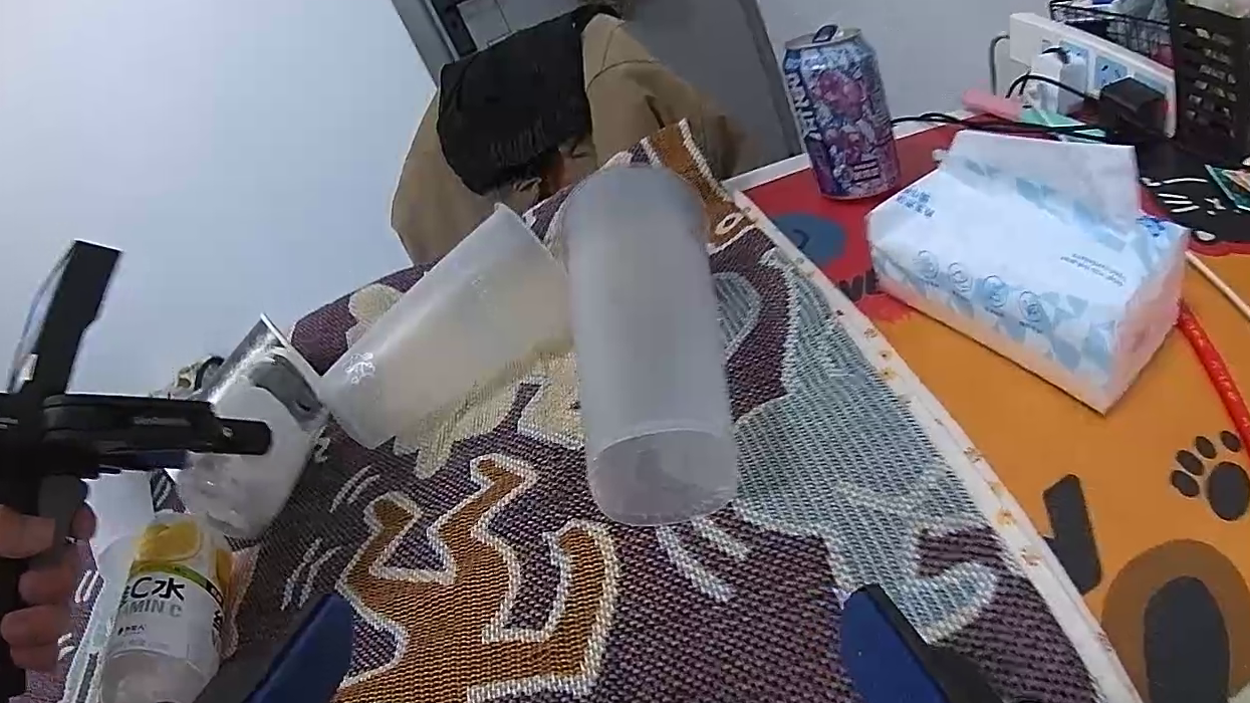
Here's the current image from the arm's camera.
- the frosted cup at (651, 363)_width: 2.5 inches.
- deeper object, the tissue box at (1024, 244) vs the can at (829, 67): The can.
